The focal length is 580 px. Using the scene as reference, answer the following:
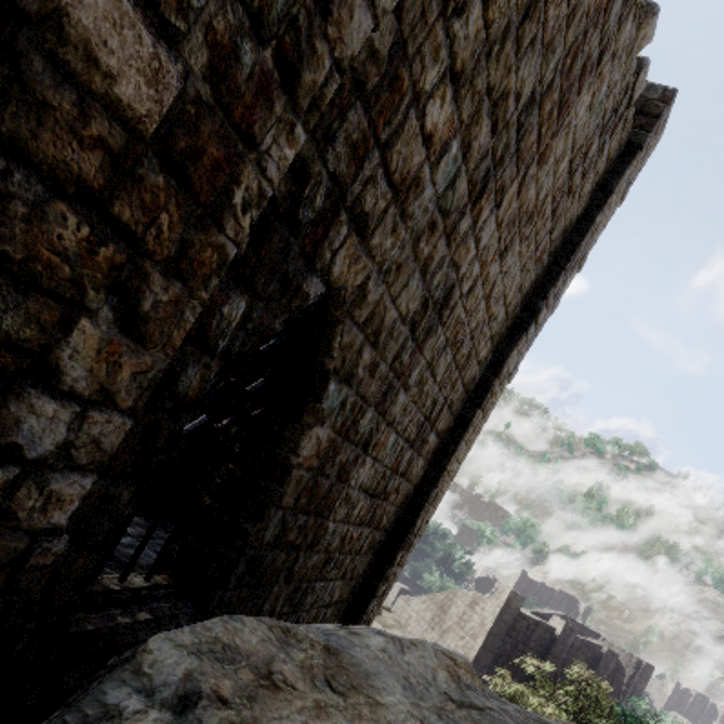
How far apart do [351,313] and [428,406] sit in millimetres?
3772

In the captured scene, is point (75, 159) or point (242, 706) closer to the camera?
point (75, 159)

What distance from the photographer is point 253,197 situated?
295cm

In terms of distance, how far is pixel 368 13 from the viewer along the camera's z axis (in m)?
3.13

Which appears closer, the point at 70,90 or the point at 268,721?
the point at 70,90

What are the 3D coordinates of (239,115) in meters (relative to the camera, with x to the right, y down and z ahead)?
(-0.52, -1.02, 2.65)

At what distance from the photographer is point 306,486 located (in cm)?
613

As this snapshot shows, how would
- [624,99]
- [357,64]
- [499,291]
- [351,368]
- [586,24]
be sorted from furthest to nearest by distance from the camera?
1. [624,99]
2. [499,291]
3. [586,24]
4. [351,368]
5. [357,64]

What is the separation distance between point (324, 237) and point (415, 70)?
1.30 meters

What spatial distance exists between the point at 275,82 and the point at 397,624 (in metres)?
16.6

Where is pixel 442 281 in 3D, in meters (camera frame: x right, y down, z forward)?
(0.94, -0.89, 6.93)

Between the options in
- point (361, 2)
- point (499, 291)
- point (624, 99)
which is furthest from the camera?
point (624, 99)

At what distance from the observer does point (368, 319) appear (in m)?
5.66

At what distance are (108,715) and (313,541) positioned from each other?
5195mm

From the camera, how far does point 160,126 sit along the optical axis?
7.63 feet

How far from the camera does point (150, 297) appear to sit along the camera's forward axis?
262 centimetres

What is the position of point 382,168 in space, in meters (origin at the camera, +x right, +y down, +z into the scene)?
(0.16, -1.41, 4.63)

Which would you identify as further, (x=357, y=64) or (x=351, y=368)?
(x=351, y=368)

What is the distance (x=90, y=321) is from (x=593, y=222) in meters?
10.6

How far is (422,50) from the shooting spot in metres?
4.37

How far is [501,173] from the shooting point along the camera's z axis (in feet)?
22.7

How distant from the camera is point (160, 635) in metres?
2.40

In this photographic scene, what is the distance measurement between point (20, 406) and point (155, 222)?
0.91 meters
